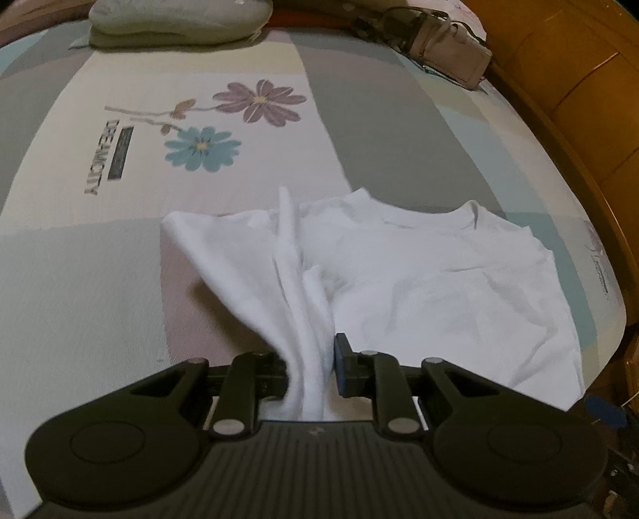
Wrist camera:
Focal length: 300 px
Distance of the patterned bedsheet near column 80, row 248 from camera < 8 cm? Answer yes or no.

no

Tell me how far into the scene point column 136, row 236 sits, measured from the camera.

As far as I can tell, point column 136, row 236 is 19.5 cm from the camera.

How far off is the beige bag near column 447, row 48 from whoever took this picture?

The camera's distance to the beige bag near column 447, row 48 comes out to 51.0 cm.

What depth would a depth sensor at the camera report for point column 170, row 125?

The range from the camera to point column 170, row 125 is 25.3 cm.

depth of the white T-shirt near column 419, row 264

The white T-shirt near column 419, row 264 appears at a camera distance of 24.6 cm.

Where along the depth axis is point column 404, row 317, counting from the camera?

From the viewpoint of this photo, point column 404, row 317 is 21.7 cm away.

